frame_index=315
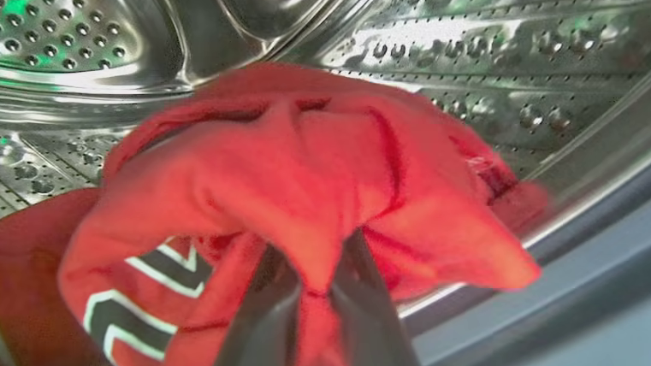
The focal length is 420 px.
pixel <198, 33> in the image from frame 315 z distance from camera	14.6 inches
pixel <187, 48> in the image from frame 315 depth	14.8 inches
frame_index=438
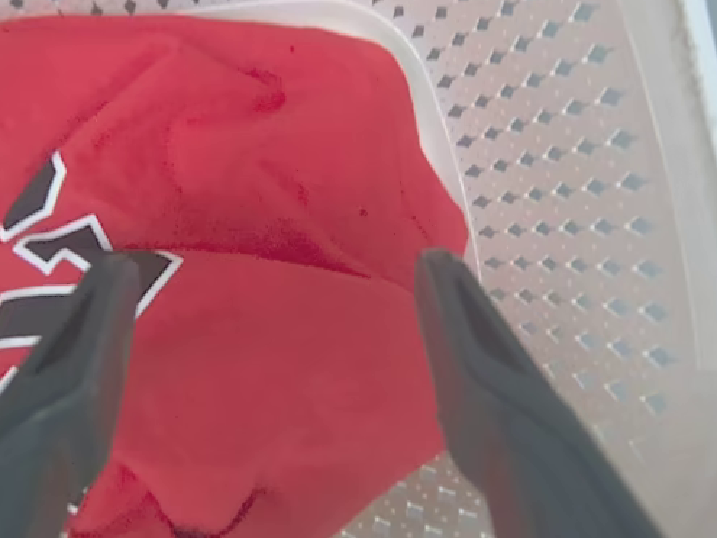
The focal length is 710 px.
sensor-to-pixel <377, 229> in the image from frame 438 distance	10.8 inches
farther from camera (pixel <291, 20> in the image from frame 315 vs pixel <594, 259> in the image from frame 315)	Pixel <291, 20> in the image from frame 315
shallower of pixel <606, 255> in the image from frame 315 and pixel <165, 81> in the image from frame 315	Pixel <606, 255> in the image from frame 315
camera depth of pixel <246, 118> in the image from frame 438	10.0 inches
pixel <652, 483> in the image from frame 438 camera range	8.1 inches
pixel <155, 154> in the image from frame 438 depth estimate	9.4 inches
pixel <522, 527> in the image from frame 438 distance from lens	2.8 inches
